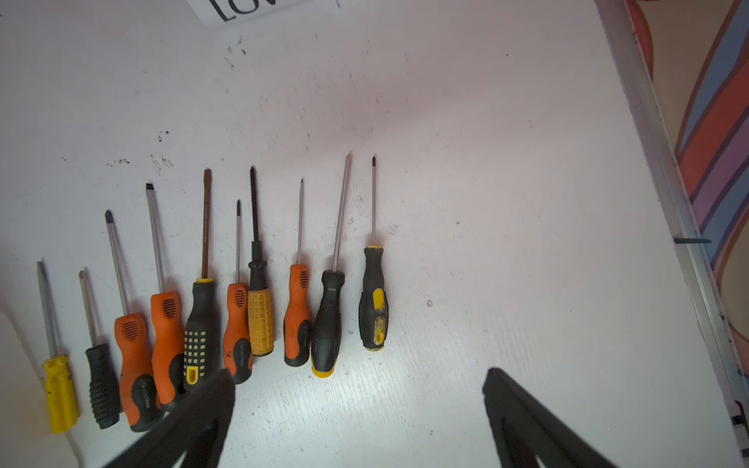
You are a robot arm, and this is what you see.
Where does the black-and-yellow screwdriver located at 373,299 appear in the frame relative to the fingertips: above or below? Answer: above
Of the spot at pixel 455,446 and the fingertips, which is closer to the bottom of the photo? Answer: the spot at pixel 455,446
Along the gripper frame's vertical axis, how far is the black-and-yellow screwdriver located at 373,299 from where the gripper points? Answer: down: 57 millimeters
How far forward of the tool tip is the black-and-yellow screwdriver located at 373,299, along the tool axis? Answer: approx. 113 millimeters
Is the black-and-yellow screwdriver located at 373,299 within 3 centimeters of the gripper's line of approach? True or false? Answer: false
